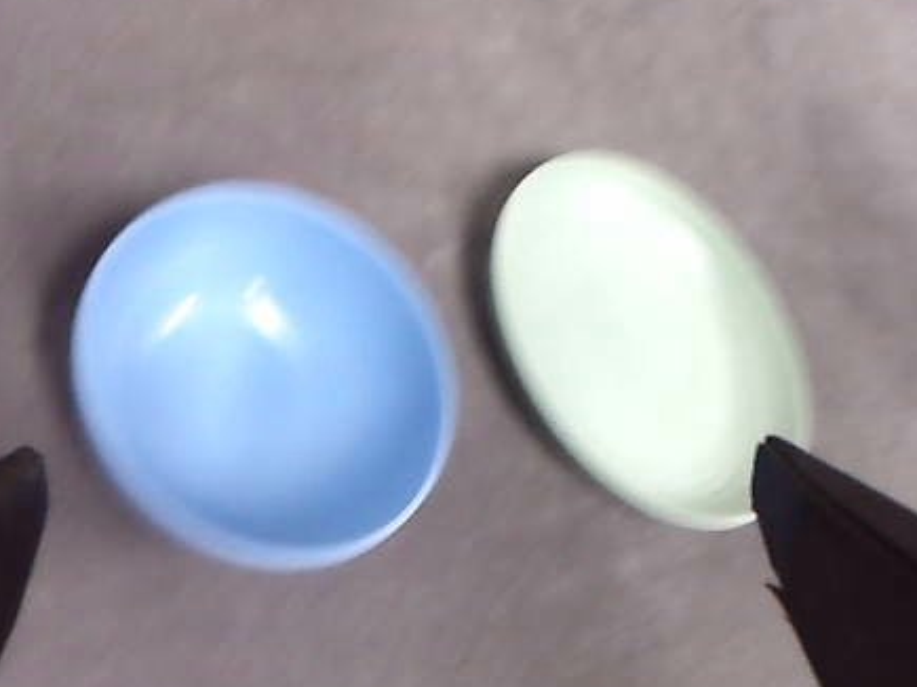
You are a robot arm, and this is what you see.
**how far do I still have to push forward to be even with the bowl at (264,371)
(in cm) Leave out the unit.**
22.8

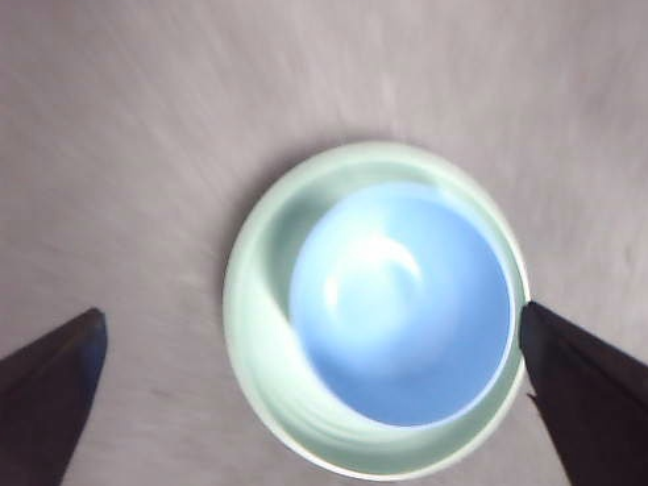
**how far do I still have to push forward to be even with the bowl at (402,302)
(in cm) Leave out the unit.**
23.9

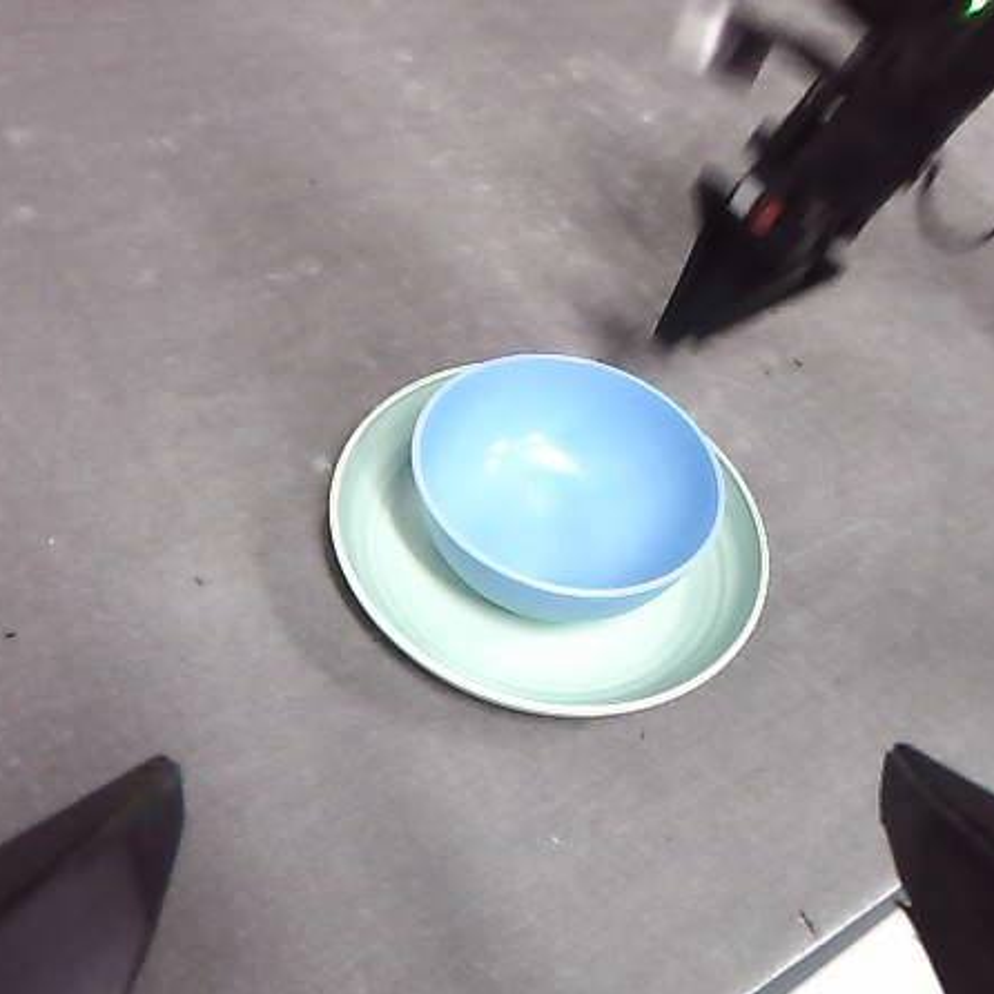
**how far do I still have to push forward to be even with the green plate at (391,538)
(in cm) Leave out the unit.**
32.3

